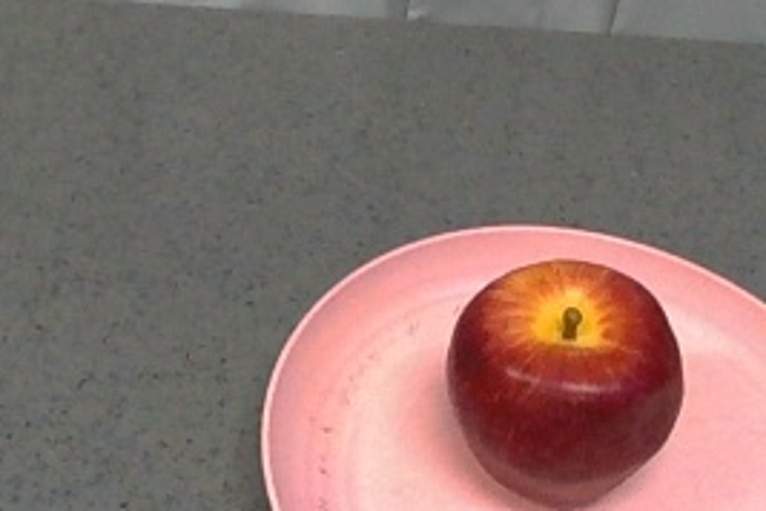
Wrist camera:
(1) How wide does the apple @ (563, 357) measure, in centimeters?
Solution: Best guess: 8.0 cm.
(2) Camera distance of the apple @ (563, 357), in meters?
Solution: 0.375 m or so.
